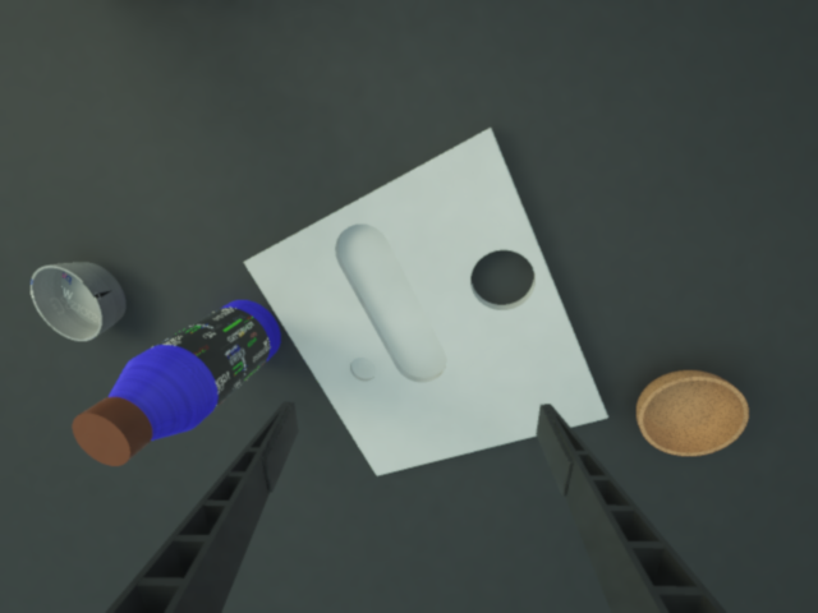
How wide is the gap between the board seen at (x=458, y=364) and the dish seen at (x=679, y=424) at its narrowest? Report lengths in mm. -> 16 mm.
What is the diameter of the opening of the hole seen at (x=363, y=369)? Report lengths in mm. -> 19 mm.
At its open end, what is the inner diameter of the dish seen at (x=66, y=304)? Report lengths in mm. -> 56 mm.
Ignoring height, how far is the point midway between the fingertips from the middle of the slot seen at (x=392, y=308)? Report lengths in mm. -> 34 mm.
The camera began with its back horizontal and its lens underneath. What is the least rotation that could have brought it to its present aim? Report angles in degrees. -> 25°.
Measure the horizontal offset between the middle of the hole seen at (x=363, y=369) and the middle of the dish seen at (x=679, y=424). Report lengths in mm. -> 202 mm.
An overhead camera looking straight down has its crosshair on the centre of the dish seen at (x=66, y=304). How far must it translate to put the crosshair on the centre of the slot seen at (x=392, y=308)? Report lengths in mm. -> 239 mm.
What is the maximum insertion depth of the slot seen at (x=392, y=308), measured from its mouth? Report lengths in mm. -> 6 mm.
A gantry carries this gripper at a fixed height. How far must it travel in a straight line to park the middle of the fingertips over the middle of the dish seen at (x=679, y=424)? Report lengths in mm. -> 153 mm.
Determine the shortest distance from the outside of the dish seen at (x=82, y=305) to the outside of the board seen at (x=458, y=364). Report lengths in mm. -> 114 mm.
